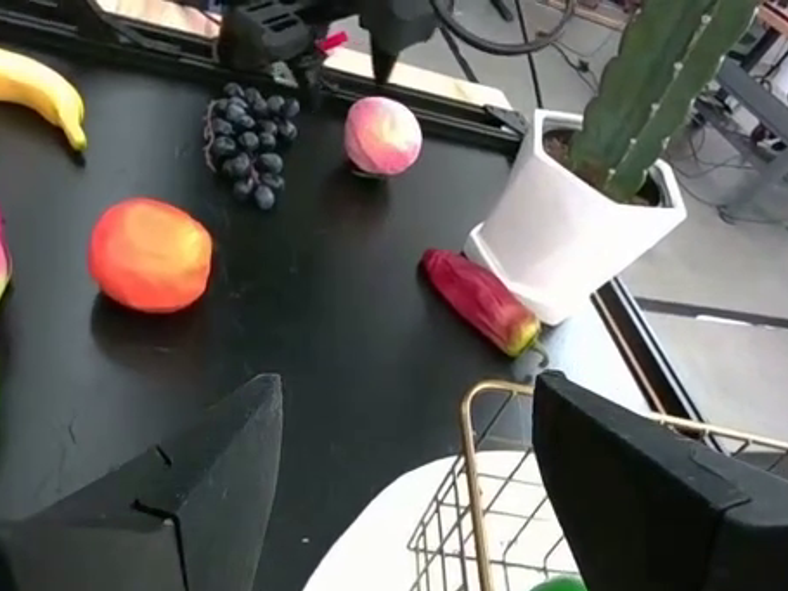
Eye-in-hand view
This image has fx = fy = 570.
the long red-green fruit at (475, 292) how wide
44 millimetres

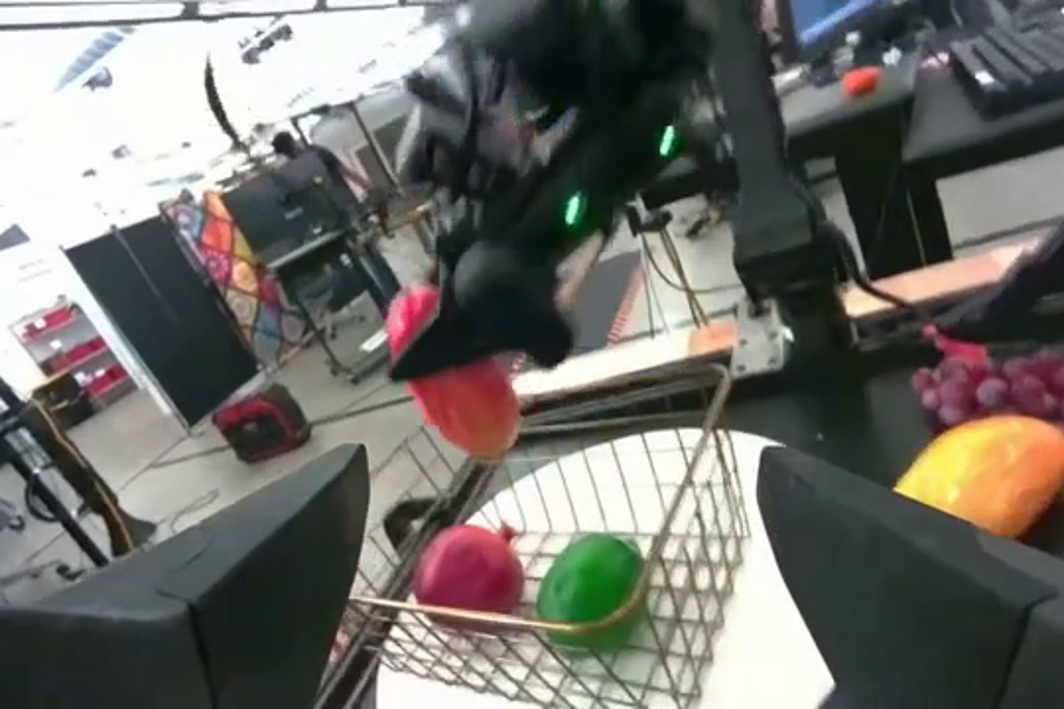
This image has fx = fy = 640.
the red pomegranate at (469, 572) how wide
75 millimetres

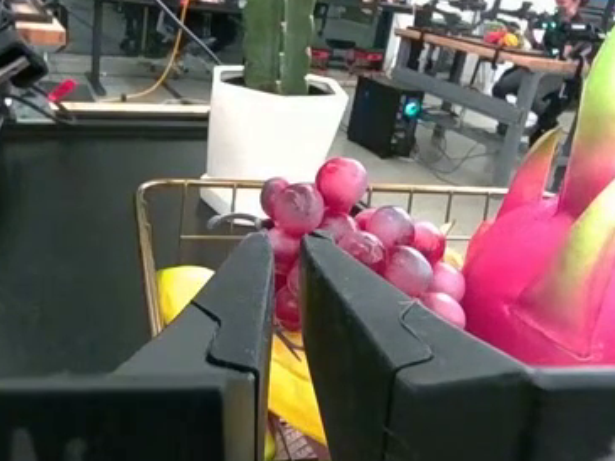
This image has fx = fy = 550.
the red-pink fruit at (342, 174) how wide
19 millimetres

